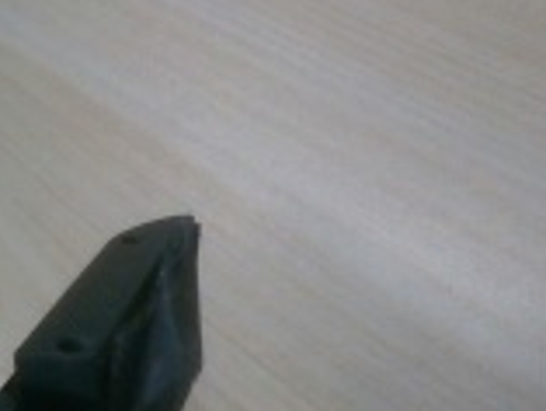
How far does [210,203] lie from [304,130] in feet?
0.082

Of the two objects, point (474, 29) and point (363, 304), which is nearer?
point (363, 304)

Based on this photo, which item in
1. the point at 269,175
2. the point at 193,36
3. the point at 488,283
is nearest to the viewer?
the point at 488,283

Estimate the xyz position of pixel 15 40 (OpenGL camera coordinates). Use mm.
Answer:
(-64, 42, -198)

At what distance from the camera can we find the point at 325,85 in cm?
16.5

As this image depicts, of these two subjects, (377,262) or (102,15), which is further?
(102,15)

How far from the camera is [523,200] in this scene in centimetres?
14.0

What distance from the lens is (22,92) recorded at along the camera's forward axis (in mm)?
189

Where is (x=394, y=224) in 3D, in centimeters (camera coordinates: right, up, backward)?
(2.4, -0.4, -14.5)

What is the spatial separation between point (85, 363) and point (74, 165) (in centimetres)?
11.2

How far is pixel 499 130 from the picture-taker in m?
0.148

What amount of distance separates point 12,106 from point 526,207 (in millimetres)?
122

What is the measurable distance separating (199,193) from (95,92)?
0.135 feet

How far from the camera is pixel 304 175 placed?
156 mm

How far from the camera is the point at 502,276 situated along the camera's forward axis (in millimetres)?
134

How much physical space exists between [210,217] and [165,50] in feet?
0.157

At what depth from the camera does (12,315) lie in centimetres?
16.0

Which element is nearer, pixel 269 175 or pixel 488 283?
pixel 488 283

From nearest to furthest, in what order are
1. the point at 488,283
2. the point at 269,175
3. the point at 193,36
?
the point at 488,283 → the point at 269,175 → the point at 193,36

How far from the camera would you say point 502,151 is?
5.73 inches

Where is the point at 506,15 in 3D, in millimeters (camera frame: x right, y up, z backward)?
(51, 41, -160)

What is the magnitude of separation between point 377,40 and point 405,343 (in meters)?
0.069

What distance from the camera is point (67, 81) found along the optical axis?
0.186 meters
